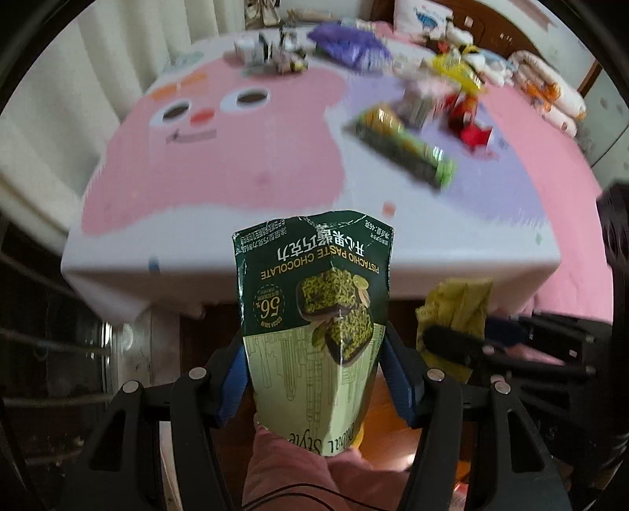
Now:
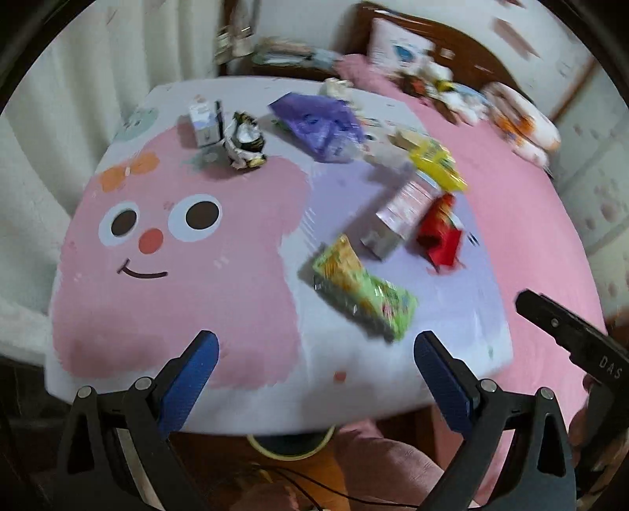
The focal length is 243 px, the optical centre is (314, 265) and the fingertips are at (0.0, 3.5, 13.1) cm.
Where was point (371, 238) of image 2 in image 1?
[404, 107]
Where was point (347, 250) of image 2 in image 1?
[385, 109]
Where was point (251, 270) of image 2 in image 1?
[298, 125]
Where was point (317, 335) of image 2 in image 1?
[362, 170]
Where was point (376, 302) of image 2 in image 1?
[417, 143]
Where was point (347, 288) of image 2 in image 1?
[388, 133]
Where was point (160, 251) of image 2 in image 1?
[212, 121]
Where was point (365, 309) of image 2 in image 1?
[407, 150]
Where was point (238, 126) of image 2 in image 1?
[283, 38]
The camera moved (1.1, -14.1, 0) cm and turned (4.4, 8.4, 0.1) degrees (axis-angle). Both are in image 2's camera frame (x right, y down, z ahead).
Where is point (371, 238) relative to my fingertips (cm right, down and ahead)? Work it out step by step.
In image 1: (404, 107)
Lens distortion: too large to triangulate
Depth by eye ≈ 26.0 cm
Right of the camera ≈ 6.2 cm
Down from the camera ≈ -3.0 cm
Offset = (right, down, depth) - fingertips = (6.2, -3.0, 26.0) - (0.0, 3.5, 13.1) = (6.2, -6.5, 12.9) cm
Between the fingers? no
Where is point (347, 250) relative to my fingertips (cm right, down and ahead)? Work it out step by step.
In image 1: (385, 109)
Lens distortion: too large to triangulate
Depth by eye ≈ 24.3 cm
Right of the camera = (x - centre x) × depth / focal length = (347 - 314) × 24.3 / 243 = 3.3 cm
Down from the camera = (y - centre y) × depth / focal length = (250 - 265) × 24.3 / 243 = -1.5 cm
Offset = (right, down, depth) - fingertips = (3.3, -1.5, 24.3) - (0.0, 3.5, 13.1) = (3.3, -5.0, 11.2) cm
Between the fingers? no
